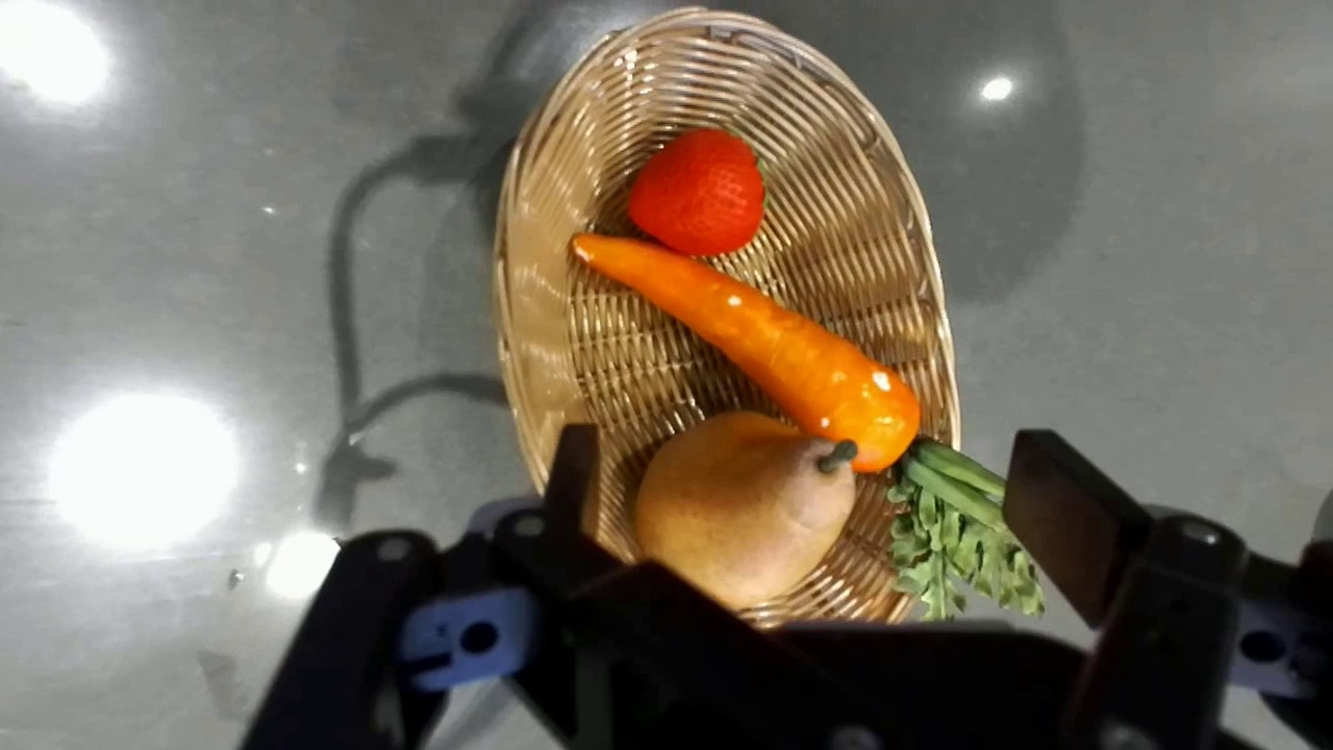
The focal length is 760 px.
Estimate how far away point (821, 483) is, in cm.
20.8
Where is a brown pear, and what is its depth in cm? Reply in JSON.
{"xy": [729, 510], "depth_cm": 22.7}
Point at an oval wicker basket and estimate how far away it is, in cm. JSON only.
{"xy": [535, 303], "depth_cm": 25.2}
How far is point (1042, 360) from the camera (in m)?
0.37
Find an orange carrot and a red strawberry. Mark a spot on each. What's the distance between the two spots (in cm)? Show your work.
Orange carrot: at (751, 334), depth ≈ 27.0 cm
Red strawberry: at (699, 193), depth ≈ 25.6 cm
Gap across the image ≈ 5.1 cm
Depth gap = 27.0 - 25.6 = 1.4 cm
Total distance = sqrt(gap across the image^2 + depth gap^2) = sqrt(5.1^2 + 1.4^2) = 5.3 cm
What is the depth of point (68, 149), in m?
0.23
